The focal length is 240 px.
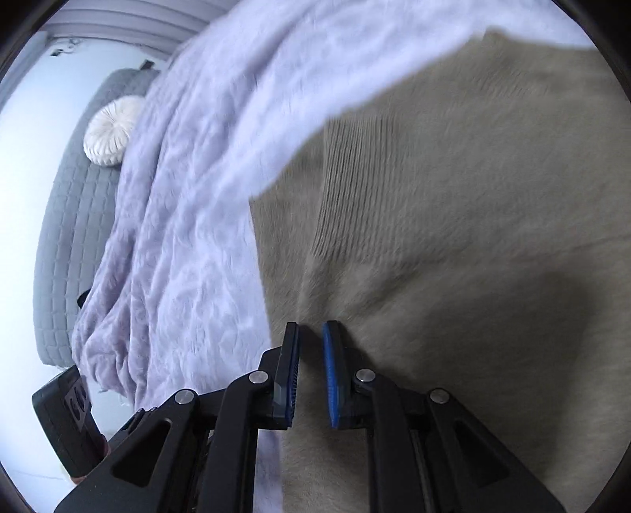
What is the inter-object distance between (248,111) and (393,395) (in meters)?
0.298

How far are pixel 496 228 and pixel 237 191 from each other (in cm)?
18.8

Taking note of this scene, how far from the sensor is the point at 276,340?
14.2 centimetres

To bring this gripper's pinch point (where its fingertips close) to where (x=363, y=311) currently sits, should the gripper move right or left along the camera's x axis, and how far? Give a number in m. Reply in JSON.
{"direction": "right", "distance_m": 0.023}

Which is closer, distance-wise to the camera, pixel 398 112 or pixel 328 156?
pixel 398 112

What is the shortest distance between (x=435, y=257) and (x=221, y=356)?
0.187 metres

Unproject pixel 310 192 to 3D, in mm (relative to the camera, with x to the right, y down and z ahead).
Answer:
(1, -45, 140)

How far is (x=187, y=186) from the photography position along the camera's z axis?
299mm

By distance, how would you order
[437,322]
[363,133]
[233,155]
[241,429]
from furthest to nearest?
[233,155] > [363,133] > [437,322] > [241,429]

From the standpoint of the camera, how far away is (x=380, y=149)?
107 millimetres

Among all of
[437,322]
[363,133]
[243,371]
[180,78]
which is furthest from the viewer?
[180,78]

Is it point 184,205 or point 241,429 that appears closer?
point 241,429

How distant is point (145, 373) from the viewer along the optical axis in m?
0.404

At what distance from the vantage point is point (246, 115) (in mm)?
238

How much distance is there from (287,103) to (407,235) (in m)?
0.157

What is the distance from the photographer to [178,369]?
0.274 meters

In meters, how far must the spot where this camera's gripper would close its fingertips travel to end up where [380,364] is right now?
0.044

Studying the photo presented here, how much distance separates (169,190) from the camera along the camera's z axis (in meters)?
0.351

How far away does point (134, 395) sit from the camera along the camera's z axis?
0.454 meters

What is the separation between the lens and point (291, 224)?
0.479 ft

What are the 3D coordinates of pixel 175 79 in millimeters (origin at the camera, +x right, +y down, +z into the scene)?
(-480, -679, 573)

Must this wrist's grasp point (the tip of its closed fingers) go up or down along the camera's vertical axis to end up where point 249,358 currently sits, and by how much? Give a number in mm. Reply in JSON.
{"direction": "down", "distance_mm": 30}

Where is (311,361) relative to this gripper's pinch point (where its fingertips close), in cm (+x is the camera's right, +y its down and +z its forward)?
(0.0, 1.0, -1.2)

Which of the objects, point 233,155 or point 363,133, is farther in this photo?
point 233,155

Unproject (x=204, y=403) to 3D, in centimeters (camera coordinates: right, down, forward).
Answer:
(-3.5, 4.4, 6.6)

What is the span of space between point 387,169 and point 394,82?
5.9cm

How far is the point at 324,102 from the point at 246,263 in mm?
133
